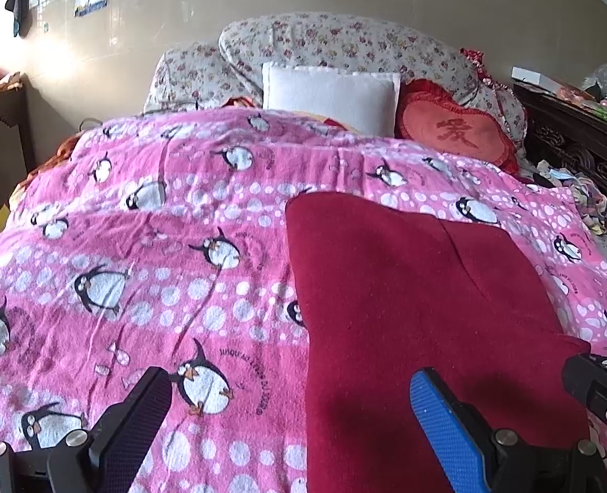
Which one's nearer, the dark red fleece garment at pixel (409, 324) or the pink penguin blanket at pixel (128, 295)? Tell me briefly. It looks like the dark red fleece garment is nearer.
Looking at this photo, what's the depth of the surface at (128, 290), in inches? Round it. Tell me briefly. Looks like 9 inches.
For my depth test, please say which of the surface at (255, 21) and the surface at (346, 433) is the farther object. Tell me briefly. That would be the surface at (255, 21).
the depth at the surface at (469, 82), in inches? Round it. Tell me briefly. It's roughly 36 inches from the lens.
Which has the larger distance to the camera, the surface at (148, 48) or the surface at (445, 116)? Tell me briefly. The surface at (148, 48) is further.
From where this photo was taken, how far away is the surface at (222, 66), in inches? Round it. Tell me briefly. About 35 inches.
